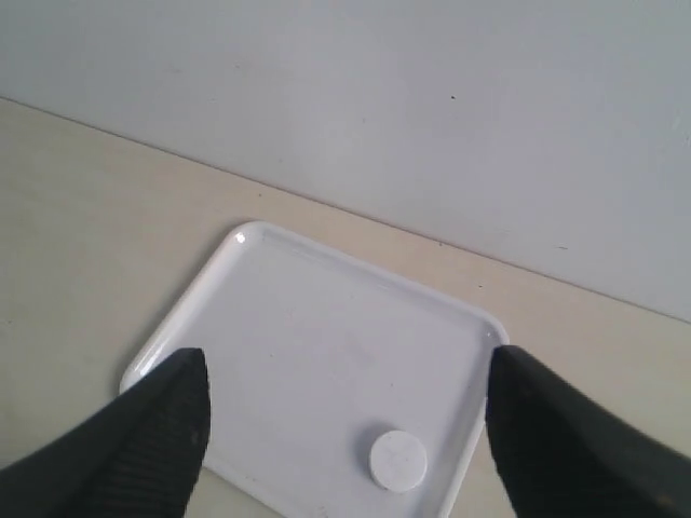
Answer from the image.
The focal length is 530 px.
Q1. In the tool frame, what's the up/down move from the current aim to the round white bottle cap at pixel (396, 455)?
[A] 20.0 cm down
[B] 20.0 cm up
A1. A

Q2. The gripper needs to line up with the round white bottle cap at pixel (396, 455); what side-to-side move does that take?
[A] 3.8 cm to the left
[B] 3.8 cm to the right
A2. B

Q3. In gripper-forward terms, how far away is the white tray at pixel (332, 351) from the tips?
[A] 49.8 cm
[B] 26.5 cm
[C] 14.1 cm
A3. B

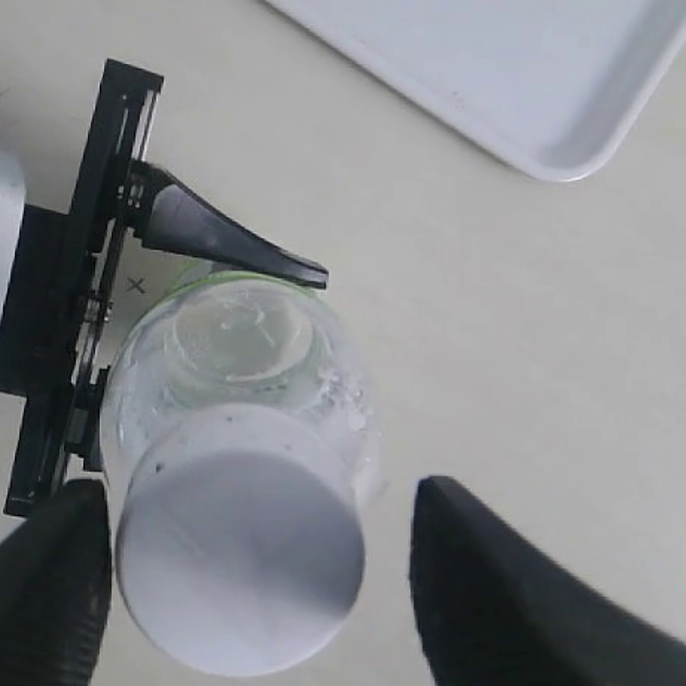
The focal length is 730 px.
Q4. In the tool frame, what's the up/down move from the current aim to the white tray at pixel (546, 81)?
[A] 6.1 cm down
[B] 6.1 cm up
A4. B

Q5. The gripper needs to line up with the white bottle cap at pixel (238, 549); what side-to-side move does that take? (Unit: cm)
A5. 0.4 cm to the left

Q6. In gripper-forward terms, how far away is the white tray at pixel (546, 81) from the tips?
[A] 54.0 cm
[B] 13.4 cm
[C] 26.9 cm
[D] 108.5 cm
A6. C

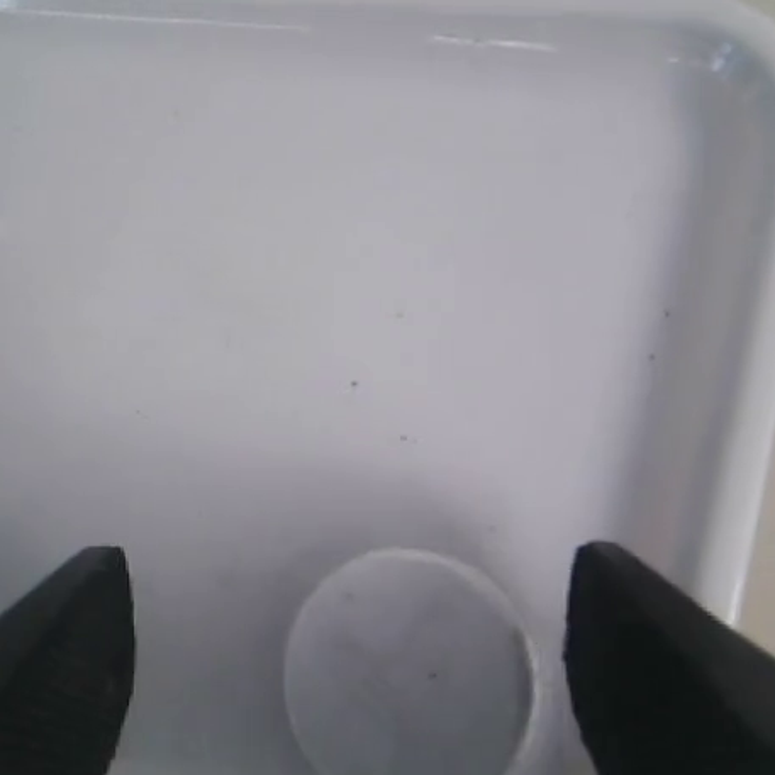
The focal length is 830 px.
Q7. In the tool frame, what's the up/down move from the current aim to the white tray at pixel (253, 295)?
[A] 2.7 cm down
[B] 2.7 cm up
A7. B

Q8. The gripper needs to line up with the white tray at pixel (253, 295); what side-to-side move does that take? (Unit: cm)
A8. 2.0 cm to the left

Q9. In gripper-forward terms, how far away is the white tray at pixel (253, 295) from the tips?
[A] 12.6 cm
[B] 7.1 cm
A9. B

